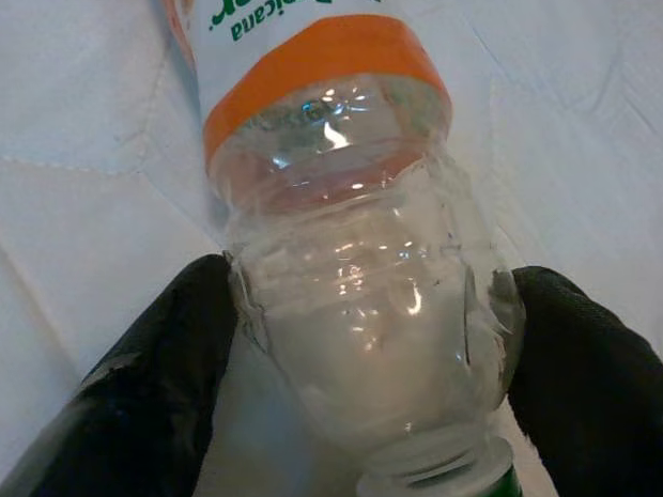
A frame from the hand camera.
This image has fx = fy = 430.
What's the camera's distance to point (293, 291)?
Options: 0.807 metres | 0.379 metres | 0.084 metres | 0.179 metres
0.084 metres
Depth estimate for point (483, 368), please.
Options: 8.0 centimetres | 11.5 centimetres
8.0 centimetres
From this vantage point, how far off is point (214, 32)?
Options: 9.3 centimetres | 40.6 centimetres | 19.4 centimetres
9.3 centimetres
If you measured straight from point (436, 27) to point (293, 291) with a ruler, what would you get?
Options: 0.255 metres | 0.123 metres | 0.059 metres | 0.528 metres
0.123 metres
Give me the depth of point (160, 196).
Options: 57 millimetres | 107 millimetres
107 millimetres
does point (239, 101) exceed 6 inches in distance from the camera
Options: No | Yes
No
